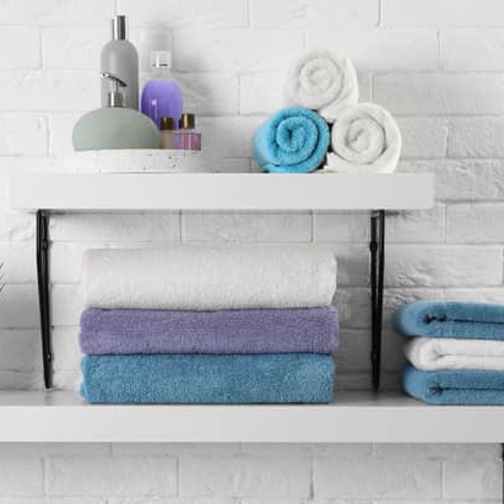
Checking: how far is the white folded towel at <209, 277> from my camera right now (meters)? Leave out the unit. 2.02
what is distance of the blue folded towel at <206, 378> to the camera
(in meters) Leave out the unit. 2.00
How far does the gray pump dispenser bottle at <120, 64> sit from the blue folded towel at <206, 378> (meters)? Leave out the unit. 0.50
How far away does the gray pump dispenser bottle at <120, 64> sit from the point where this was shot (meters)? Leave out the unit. 2.11
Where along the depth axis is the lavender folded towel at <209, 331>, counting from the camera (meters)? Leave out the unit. 2.01
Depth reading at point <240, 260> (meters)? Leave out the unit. 2.03
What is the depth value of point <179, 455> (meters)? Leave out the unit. 2.22
